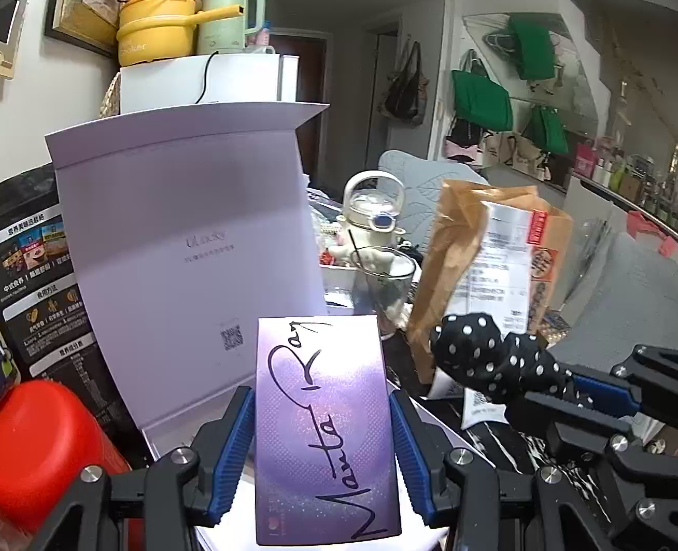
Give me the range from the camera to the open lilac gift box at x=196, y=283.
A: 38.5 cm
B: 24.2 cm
B
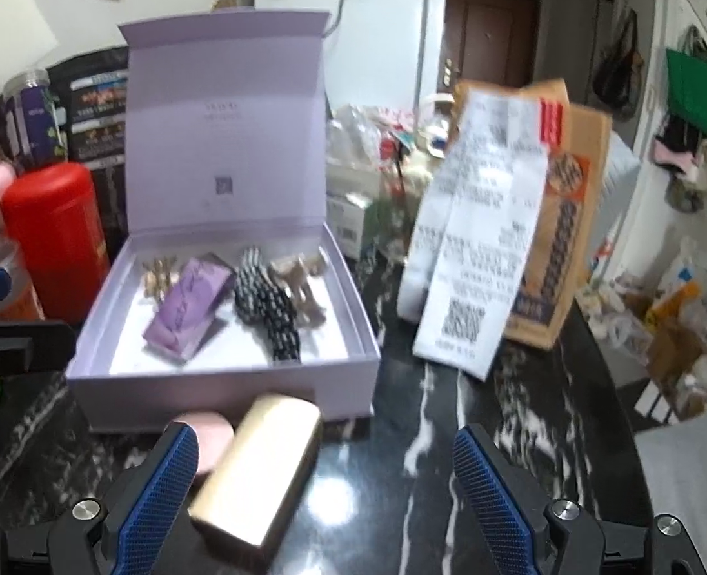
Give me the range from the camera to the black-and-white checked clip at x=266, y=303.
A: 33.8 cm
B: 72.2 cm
A
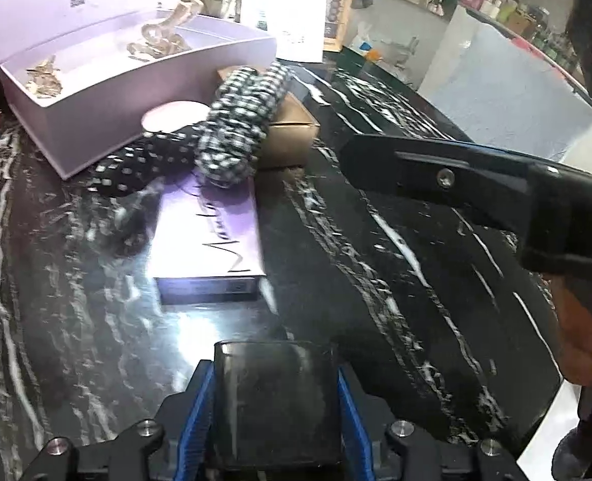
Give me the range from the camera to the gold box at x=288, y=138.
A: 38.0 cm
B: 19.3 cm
B
